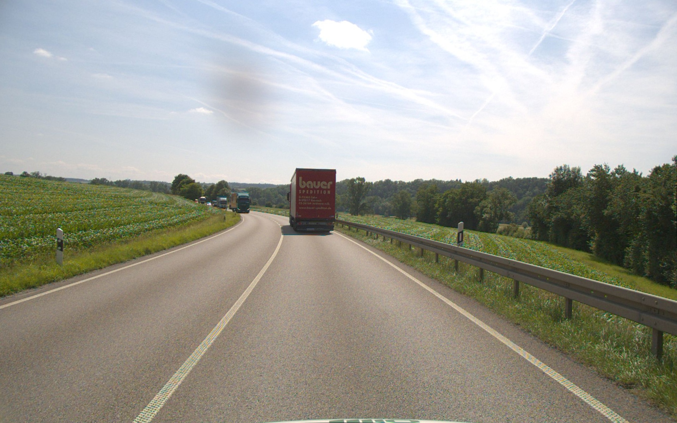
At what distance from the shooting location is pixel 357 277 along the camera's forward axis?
42.4 ft

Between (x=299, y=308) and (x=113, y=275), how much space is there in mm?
6120

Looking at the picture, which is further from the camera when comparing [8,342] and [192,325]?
[192,325]

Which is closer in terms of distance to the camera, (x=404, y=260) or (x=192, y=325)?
(x=192, y=325)

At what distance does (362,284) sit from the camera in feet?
38.6

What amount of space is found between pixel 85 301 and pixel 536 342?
7091 millimetres

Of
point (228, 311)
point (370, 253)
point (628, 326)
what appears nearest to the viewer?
point (628, 326)

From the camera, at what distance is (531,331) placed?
24.3 feet

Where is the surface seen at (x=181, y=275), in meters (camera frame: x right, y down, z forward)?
(-3.73, 1.47, 13.02)

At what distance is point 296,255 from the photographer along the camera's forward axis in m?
19.0

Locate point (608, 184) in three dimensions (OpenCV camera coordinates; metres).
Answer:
(28.88, -2.41, 62.12)

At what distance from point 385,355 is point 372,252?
14.5 meters

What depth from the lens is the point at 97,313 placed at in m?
8.33

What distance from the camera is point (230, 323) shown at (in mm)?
7631

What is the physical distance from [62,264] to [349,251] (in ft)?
32.9

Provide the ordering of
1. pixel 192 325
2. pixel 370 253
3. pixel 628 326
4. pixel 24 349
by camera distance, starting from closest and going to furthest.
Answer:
1. pixel 24 349
2. pixel 628 326
3. pixel 192 325
4. pixel 370 253

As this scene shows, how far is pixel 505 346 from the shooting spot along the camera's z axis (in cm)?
656

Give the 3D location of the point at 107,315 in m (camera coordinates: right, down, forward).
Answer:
(-3.41, 1.47, 8.19)

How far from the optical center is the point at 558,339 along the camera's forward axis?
261 inches

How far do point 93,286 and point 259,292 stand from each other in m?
3.45

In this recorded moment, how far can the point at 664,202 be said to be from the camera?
42.7 m

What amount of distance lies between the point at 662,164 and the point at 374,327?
1923 inches

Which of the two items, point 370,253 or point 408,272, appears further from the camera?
point 370,253
